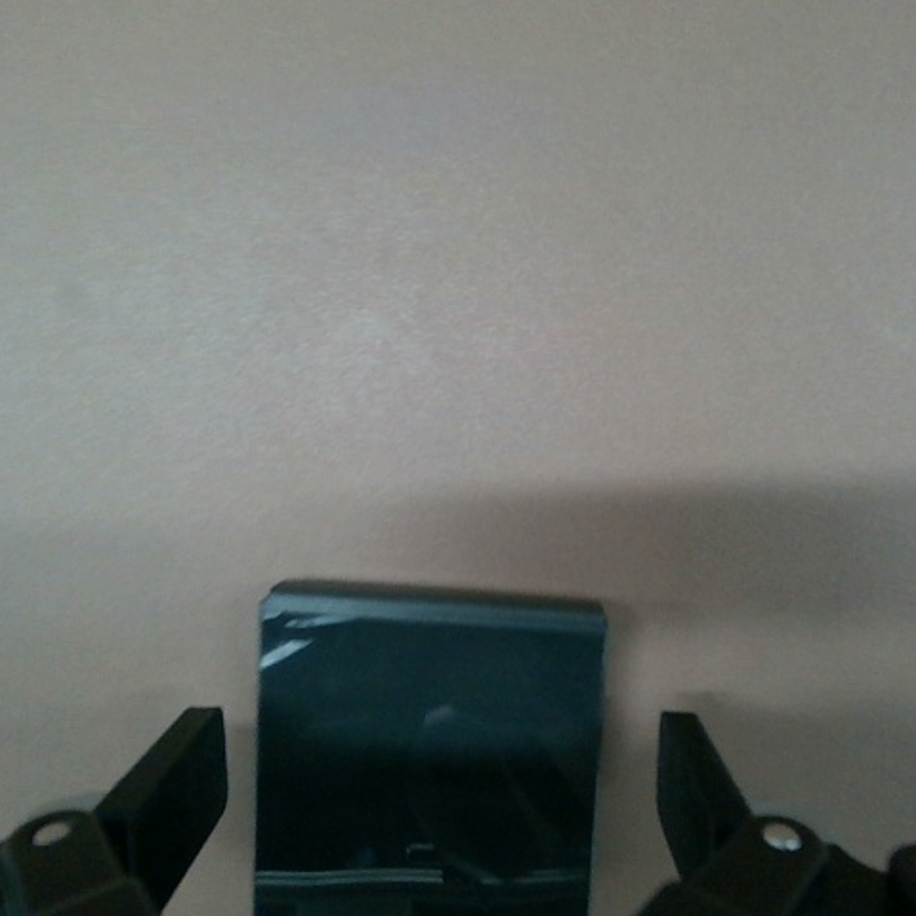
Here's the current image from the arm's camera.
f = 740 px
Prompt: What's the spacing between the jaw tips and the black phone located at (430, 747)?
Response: 14 millimeters

